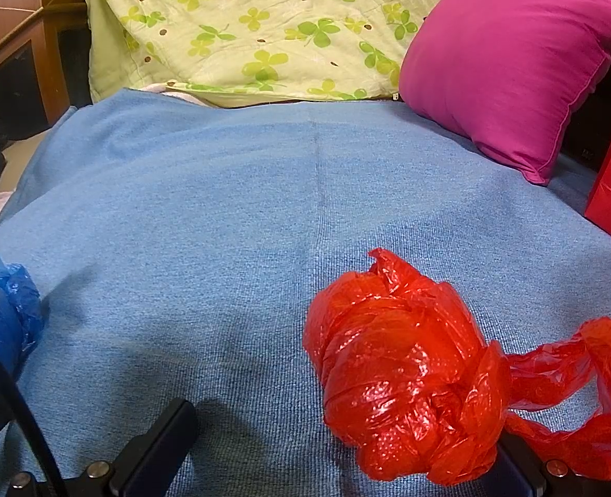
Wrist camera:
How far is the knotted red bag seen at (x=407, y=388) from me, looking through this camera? ~6.6 cm.
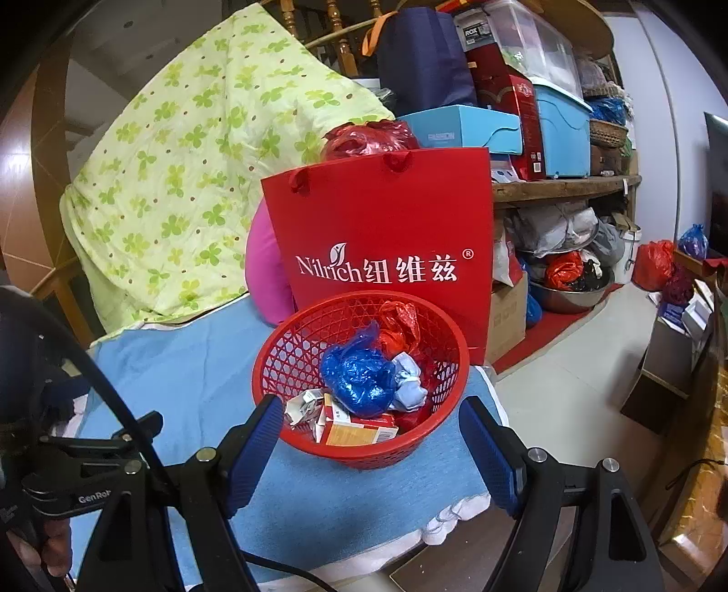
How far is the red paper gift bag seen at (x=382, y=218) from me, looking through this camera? ~32.8 cm.
